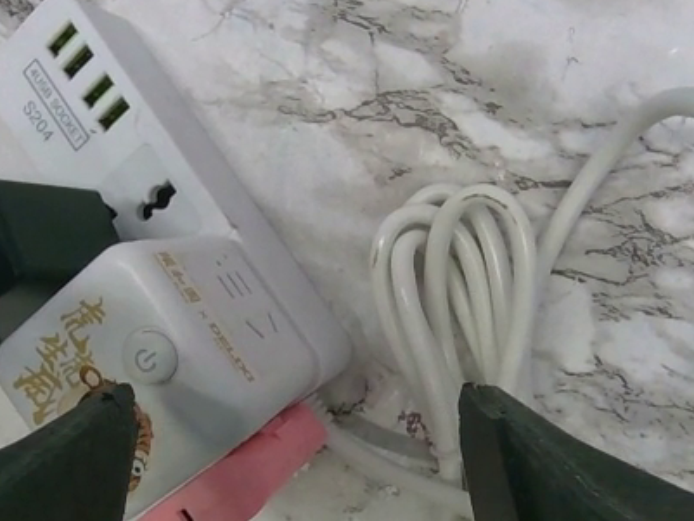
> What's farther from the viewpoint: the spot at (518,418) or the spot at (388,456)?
the spot at (388,456)
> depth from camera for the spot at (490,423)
about 0.12 metres
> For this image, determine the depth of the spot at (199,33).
about 0.25 metres
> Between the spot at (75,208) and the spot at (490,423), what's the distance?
about 0.14 metres
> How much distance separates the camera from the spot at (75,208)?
about 0.20 metres
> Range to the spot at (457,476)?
about 0.21 metres
